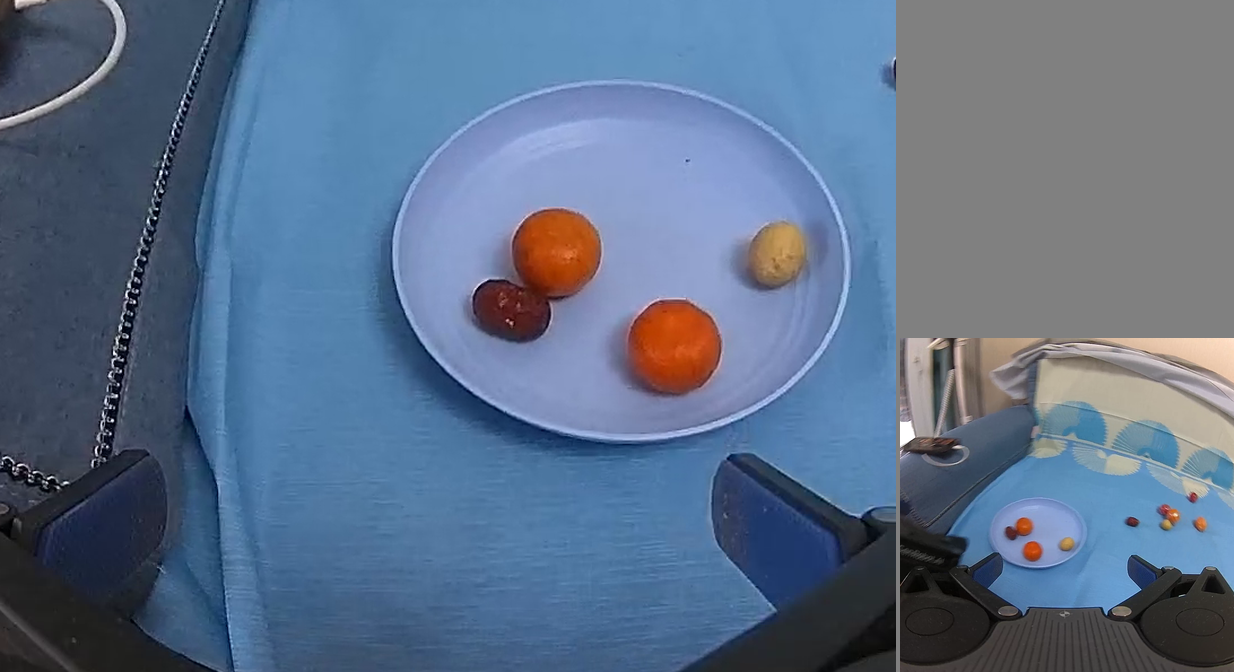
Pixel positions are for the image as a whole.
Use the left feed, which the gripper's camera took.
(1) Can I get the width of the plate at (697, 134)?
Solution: 20.0cm
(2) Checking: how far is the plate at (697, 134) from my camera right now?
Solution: 40.2cm
